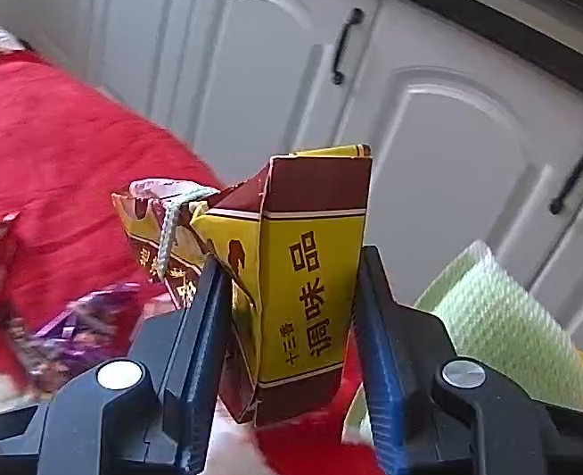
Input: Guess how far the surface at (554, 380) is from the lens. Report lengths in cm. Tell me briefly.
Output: Close to 16.7 cm.
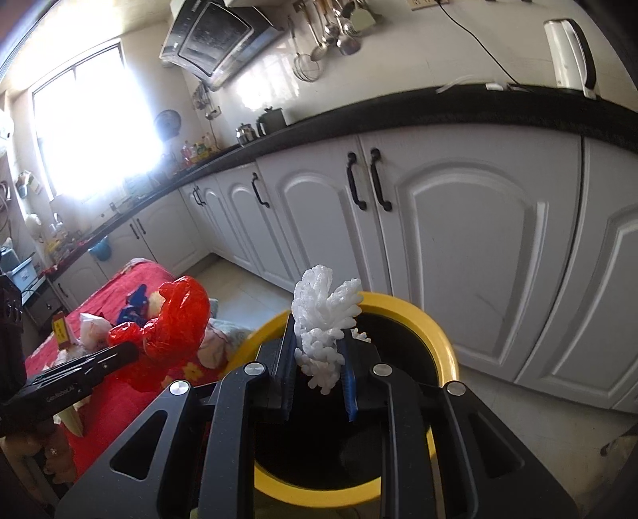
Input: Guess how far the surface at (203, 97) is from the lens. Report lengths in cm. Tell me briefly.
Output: Close to 163.2 cm.
